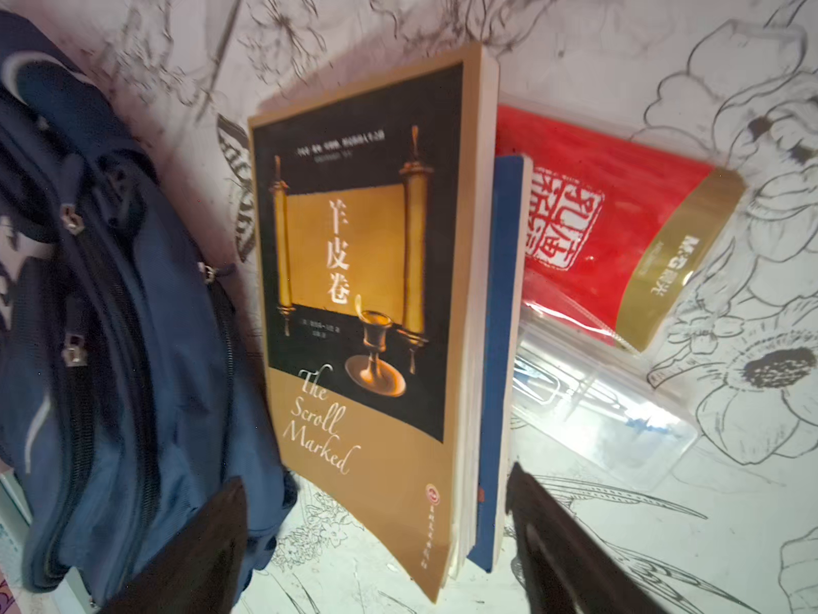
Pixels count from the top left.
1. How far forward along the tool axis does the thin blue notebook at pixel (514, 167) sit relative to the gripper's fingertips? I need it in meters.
0.083 meters
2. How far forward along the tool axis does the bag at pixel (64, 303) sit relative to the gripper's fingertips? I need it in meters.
0.141 meters
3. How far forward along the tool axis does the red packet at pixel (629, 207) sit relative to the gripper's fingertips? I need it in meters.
0.087 meters
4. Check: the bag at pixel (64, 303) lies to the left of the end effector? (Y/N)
Y
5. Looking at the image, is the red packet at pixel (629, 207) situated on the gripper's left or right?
Right
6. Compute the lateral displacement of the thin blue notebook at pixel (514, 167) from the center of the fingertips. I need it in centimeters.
Right 5.7 centimeters
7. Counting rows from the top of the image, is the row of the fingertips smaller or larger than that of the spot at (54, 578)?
Smaller
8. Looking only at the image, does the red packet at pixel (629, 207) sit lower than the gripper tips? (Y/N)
N
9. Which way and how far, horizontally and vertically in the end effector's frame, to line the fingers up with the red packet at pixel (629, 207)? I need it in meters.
Right 0.111 meters, up 0.053 meters
